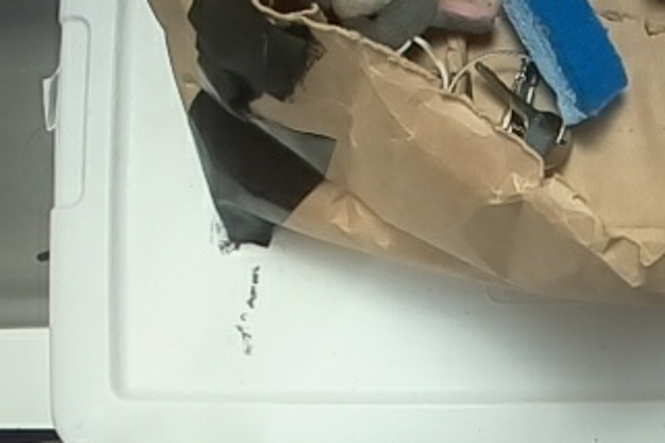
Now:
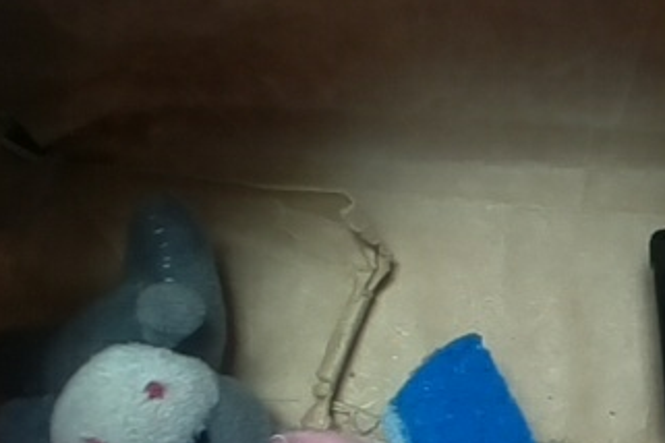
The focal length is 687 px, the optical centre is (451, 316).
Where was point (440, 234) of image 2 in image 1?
out of view
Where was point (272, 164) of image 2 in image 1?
out of view
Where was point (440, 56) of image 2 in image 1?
out of view
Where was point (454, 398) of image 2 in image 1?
out of view
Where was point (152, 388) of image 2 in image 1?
out of view
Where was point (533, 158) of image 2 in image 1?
out of view
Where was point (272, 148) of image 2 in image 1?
out of view
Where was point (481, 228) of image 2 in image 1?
out of view
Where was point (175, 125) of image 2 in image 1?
out of view
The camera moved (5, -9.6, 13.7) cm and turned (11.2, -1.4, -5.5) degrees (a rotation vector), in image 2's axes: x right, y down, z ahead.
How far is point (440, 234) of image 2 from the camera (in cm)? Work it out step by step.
Match in image 1: out of view, so can't triangulate
Depth ≈ 17.6 cm
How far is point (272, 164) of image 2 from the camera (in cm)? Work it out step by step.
Match in image 1: out of view, so can't triangulate
Depth ≈ 17.8 cm
